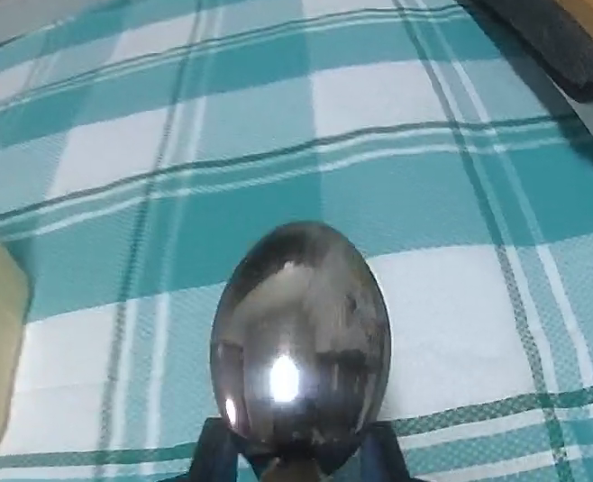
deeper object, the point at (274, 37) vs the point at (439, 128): The point at (274, 37).
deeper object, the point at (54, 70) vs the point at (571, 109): The point at (54, 70).
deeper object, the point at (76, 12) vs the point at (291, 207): The point at (76, 12).
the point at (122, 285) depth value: 266 millimeters.
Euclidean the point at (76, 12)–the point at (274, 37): 284 millimeters.
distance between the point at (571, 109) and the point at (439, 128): 88 millimeters.
